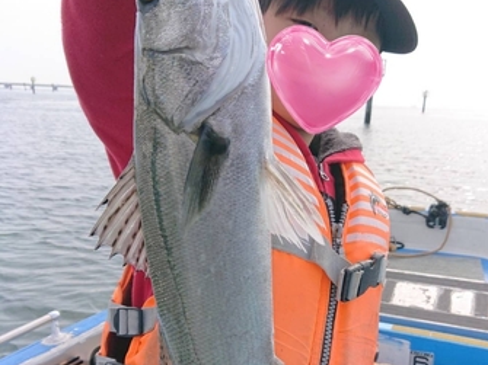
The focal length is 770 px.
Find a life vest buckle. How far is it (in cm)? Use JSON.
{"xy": [361, 277], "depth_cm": 88.9}
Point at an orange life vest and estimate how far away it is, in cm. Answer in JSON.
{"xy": [300, 309], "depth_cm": 85.4}
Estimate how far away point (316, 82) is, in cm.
77.2
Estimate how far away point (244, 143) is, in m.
0.645
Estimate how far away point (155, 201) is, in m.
0.657
